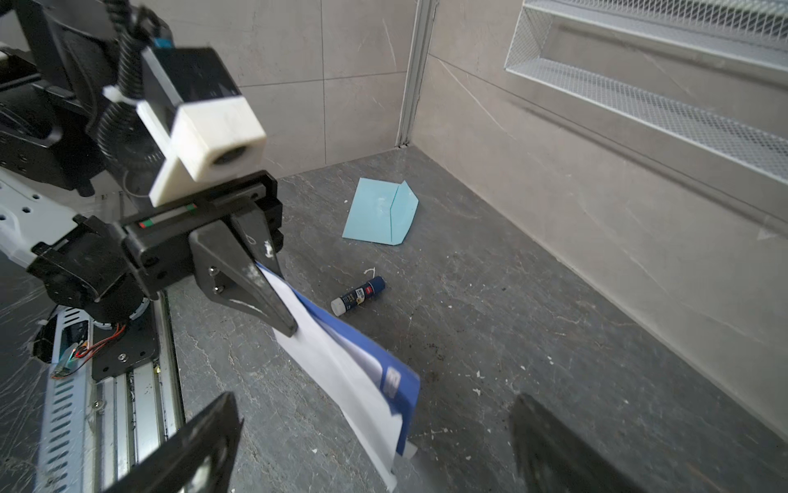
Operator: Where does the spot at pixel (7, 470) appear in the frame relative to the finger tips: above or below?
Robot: Below.
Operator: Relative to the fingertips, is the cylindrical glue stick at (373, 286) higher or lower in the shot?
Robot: Higher.
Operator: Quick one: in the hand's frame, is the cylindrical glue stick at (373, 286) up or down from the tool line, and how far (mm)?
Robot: Down by 185 millimetres.
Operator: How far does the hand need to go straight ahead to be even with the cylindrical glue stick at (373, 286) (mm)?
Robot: ~336 millimetres.
